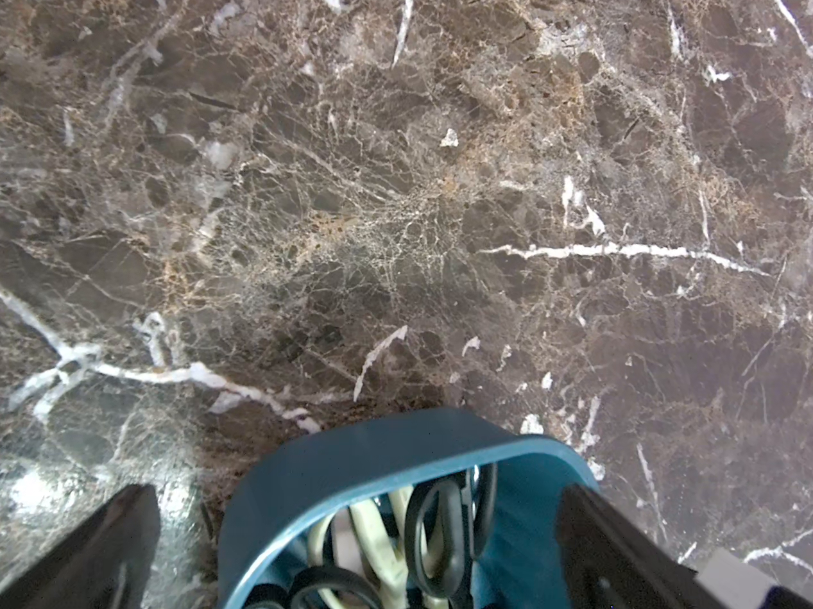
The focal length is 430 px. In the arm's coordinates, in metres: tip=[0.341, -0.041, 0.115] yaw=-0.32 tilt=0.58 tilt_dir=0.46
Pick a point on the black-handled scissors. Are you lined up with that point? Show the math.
Black-handled scissors: at (303, 603)
Where the gripper would land: (257, 371)
Gap right in the image ≈ 0.011 m
Gap up in the image ≈ -0.083 m
Image right, in the arm's axes = (cos(yaw), sin(yaw)) = (cos(-0.32), sin(-0.32)) = (0.949, -0.315)
Image up, in the arm's axes = (-sin(yaw), cos(yaw)) = (0.315, 0.949)
Move = gap right * image right + gap up * image up = 0.011 * (0.949, -0.315) + (-0.083) * (0.315, 0.949) = (-0.016, -0.082) m
Goal = tip + move = (0.341, -0.041) + (-0.016, -0.082) = (0.325, -0.123) m
Distance to move = sqrt((-0.016)^2 + (-0.082)^2) = 0.084 m
Lined up (within 0.02 m)? 0.084 >= 0.02, so no
